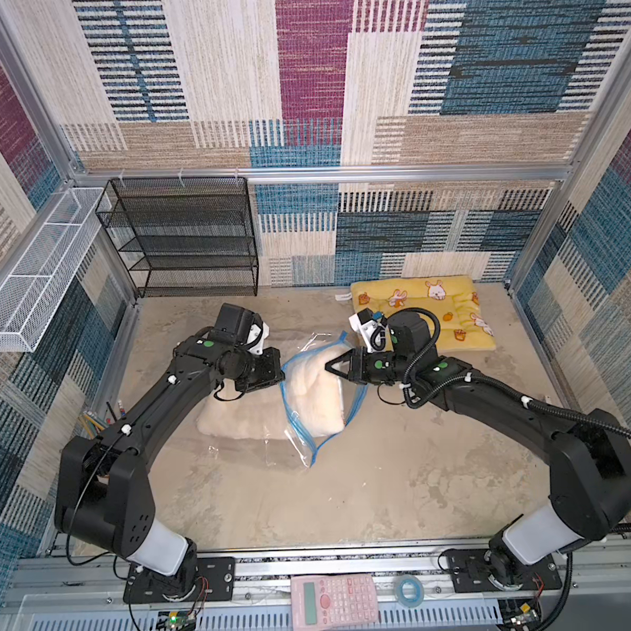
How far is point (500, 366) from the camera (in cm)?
104.9
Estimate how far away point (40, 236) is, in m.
0.807
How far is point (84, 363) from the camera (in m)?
1.009
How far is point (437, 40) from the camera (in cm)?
75.7
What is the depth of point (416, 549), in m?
0.802
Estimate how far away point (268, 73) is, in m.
0.791
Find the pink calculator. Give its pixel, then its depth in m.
(317, 601), 0.715 m
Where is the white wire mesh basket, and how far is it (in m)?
(20, 313), 0.719 m
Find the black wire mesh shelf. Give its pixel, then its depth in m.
(177, 237), 1.108 m
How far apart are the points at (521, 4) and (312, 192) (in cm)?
53.5
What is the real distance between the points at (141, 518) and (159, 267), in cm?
86.2
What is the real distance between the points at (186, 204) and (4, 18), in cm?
46.3
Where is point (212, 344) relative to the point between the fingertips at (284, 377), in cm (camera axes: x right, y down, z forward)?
-10.1, -8.1, -22.5
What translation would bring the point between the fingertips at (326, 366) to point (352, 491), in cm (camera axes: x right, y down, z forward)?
5.6, 27.1, 3.0
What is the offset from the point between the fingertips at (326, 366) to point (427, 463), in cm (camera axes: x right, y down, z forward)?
22.7, 22.3, 6.5
